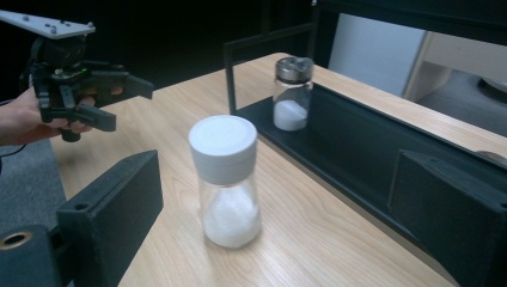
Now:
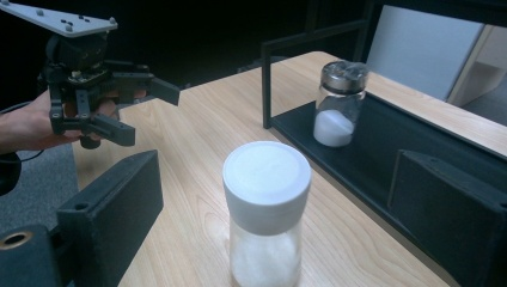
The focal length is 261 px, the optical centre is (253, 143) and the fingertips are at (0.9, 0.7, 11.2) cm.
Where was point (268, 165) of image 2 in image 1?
[223, 129]
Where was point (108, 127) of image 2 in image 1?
[91, 114]
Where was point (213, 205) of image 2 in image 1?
[187, 184]
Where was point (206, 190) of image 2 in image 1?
[180, 173]
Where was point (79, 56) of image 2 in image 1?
[62, 56]
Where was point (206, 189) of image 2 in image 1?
[180, 172]
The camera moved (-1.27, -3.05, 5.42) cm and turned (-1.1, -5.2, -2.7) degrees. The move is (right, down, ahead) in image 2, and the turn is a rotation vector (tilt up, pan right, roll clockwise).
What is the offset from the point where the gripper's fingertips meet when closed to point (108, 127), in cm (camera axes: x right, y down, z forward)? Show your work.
Match in image 1: (91, 114)
Lens distortion: small
Corrected for the turn = (91, 114) rotated by (1.1, 5.2, 2.7) degrees = (123, 104)
Shift in y = 104 - 127 = -23 px
Pixels from centre = 104 - 143 = -39 px
Depth = (focal length * move down - pixels from centre * move ahead) / shift = (261 * (-3.05) - (-39) * 5.42) / (-23) = (-796.05 - (-211.38)) / (-23) = -584.67 / (-23) = 25.4 cm
Right of the camera = (x - centre x) * depth / focal length = (108 - 253) * 25.4 / 261 = -14.1 cm
Down from the camera = (y - centre y) * depth / focal length = (127 - 143) * 25.4 / 261 = -1.6 cm
From the fingertips = (right, down, depth) - fingertips = (-14.1, -1.6, 25.4) - (0.9, 0.7, 11.2) = (-15.0, -2.3, 14.2) cm
Would closing now pinch that exact spot? no
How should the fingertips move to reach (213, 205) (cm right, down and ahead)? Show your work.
Match in image 1: (187, 184)
Lens distortion: small
Corrected for the turn = (187, 184) rotated by (1.1, 5.2, 2.7) degrees = (210, 176)
Shift in y = 176 - 205 = -29 px
Pixels from centre = 176 - 143 = 33 px
Depth = (focal length * move down - pixels from centre * move ahead) / shift = (261 * (-3.05) - 33 * 5.42) / (-29) = (-796.05 - 178.86) / (-29) = -974.91 / (-29) = 33.6 cm
Right of the camera = (x - centre x) * depth / focal length = (213 - 253) * 33.6 / 261 = -5.1 cm
Down from the camera = (y - centre y) * depth / focal length = (205 - 143) * 33.6 / 261 = 8.0 cm
From the fingertips = (right, down, depth) - fingertips = (-5.1, 8.0, 33.6) - (0.9, 0.7, 11.2) = (-6.0, 7.3, 22.4) cm
Would closing now pinch that exact spot? no
